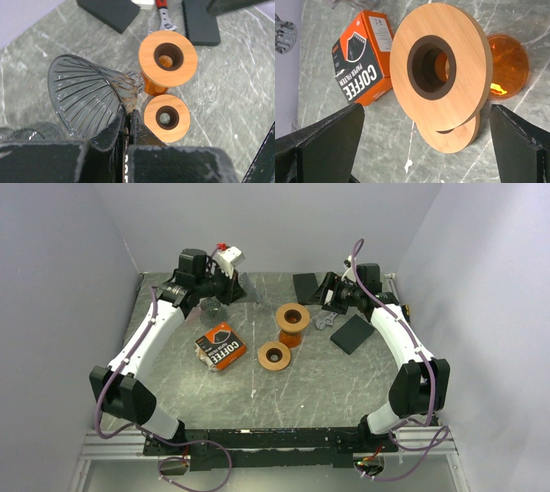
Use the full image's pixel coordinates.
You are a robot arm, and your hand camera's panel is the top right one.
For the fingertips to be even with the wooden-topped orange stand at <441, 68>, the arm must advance 10 centimetres.
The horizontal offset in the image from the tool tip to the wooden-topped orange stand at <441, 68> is 1 centimetre right.
